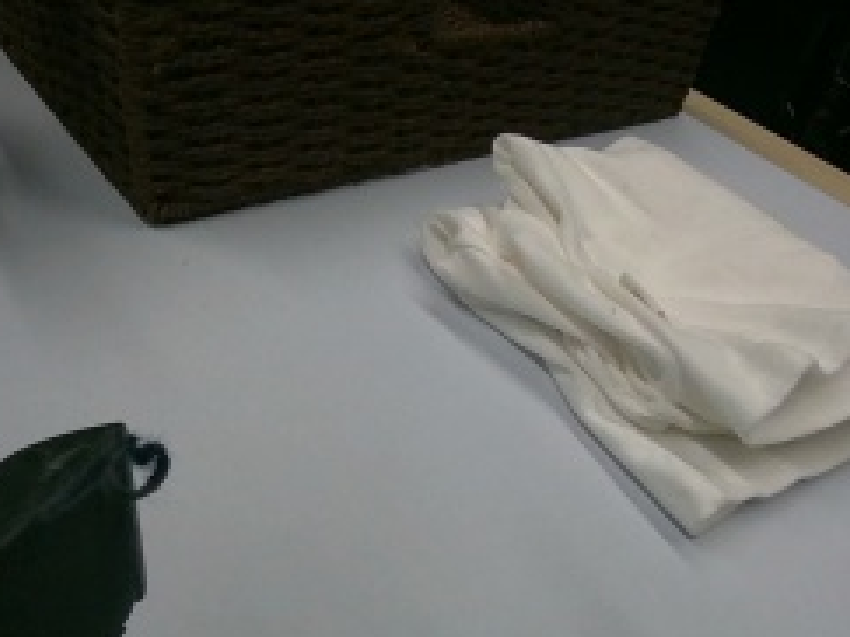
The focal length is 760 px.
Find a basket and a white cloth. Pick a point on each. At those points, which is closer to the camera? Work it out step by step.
Basket: pixel (239, 96), depth ≈ 32.4 cm
White cloth: pixel (729, 358), depth ≈ 25.7 cm
Depths: 25.7 < 32.4
Closer to the camera: white cloth
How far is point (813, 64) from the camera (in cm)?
167.0
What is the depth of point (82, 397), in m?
0.26
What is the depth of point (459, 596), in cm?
22.3
